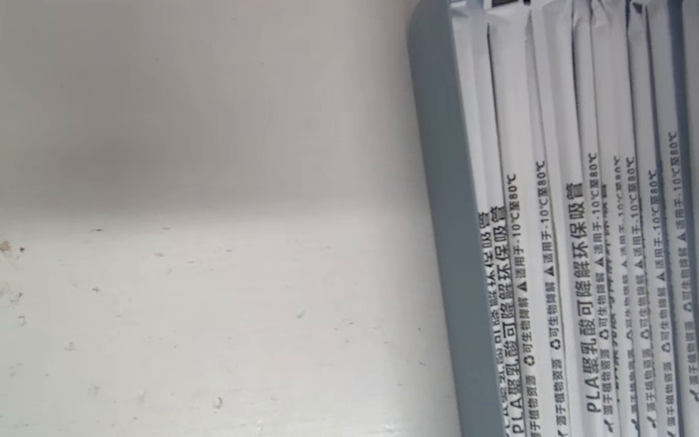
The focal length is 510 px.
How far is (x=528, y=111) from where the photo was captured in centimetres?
22.9

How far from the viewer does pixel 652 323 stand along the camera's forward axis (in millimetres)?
254

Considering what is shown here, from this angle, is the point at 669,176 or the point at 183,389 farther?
the point at 669,176

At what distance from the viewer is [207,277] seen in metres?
0.191

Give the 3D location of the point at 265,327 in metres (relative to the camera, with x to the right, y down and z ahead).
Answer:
(-0.035, 0.041, 0.199)

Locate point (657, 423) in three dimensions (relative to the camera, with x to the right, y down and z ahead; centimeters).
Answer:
(13.2, 8.5, 25.5)

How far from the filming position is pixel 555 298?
0.773 feet

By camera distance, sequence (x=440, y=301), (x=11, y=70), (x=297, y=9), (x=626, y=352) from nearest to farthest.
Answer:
1. (x=11, y=70)
2. (x=297, y=9)
3. (x=440, y=301)
4. (x=626, y=352)

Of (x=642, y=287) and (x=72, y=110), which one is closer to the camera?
(x=72, y=110)

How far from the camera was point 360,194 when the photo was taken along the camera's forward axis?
212 mm

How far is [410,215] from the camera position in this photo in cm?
22.1

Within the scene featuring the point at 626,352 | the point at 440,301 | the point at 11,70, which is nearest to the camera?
the point at 11,70

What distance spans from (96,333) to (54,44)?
10.2 centimetres

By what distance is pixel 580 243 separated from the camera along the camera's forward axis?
23.8 centimetres

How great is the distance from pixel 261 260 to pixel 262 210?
0.018 m

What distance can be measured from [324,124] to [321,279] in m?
0.059

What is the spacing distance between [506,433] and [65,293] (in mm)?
186

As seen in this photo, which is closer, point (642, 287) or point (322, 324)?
point (322, 324)

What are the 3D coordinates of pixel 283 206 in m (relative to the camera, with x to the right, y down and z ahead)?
(-0.028, -0.004, 0.201)

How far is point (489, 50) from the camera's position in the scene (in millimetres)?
226

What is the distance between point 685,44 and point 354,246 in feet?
0.567

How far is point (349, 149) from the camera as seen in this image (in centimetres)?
21.1

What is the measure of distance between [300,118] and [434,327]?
0.326ft
